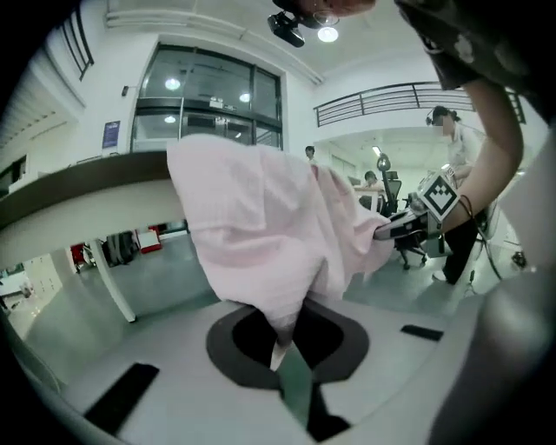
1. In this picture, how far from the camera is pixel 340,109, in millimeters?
About 2920 millimeters from the camera.
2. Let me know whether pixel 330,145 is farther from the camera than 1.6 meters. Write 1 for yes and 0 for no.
1
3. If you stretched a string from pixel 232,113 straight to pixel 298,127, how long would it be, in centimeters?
Looks like 218.6 centimeters.
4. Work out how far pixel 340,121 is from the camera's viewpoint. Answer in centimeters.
Approximately 297.0 centimeters.
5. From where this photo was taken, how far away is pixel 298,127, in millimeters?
3745 millimeters.
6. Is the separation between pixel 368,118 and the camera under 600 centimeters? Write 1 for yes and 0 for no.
1
